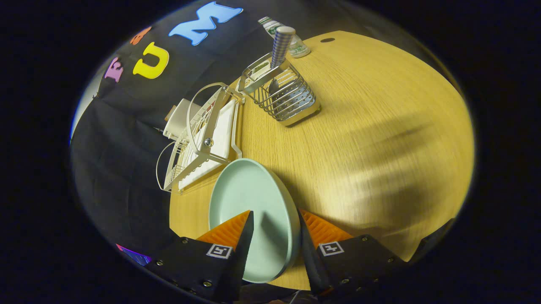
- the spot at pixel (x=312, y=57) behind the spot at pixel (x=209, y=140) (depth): 50 mm
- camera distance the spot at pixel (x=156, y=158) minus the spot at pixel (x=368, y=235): 685 mm
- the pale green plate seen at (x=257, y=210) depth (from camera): 170 mm
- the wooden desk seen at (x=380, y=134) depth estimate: 114 mm
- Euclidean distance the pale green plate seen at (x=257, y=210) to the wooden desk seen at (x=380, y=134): 181 mm
